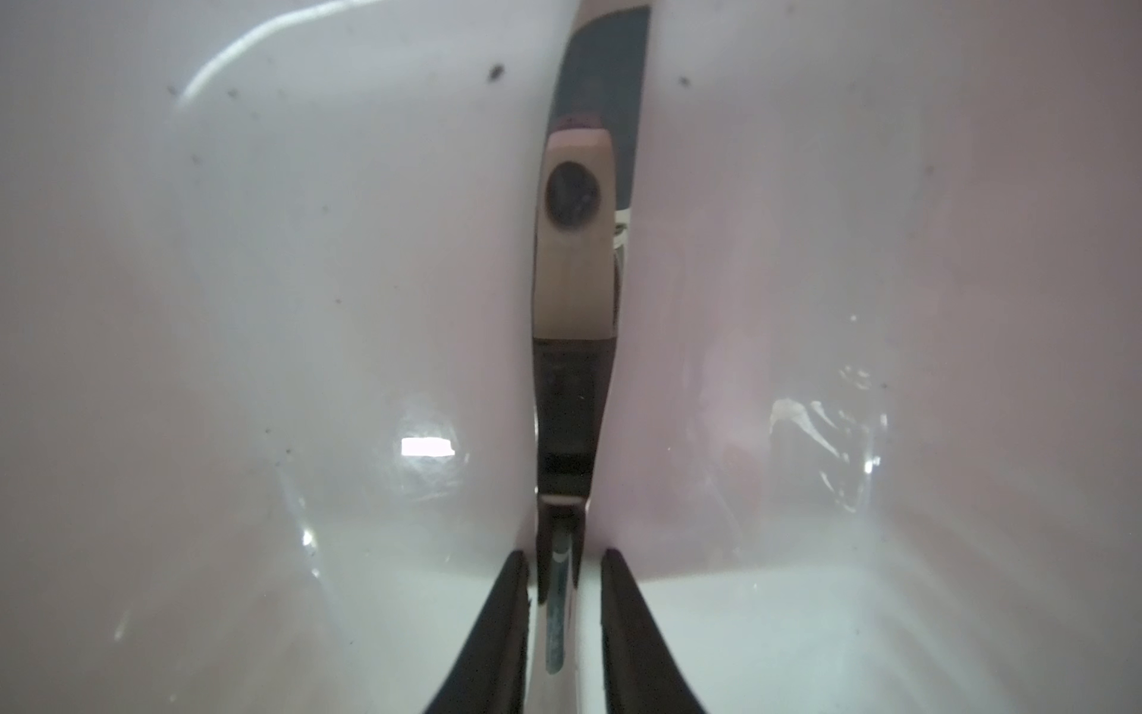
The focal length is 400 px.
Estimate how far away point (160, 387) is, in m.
0.08
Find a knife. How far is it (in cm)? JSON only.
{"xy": [571, 278], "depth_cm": 6.6}
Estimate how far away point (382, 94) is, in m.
0.06
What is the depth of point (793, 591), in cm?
9.9
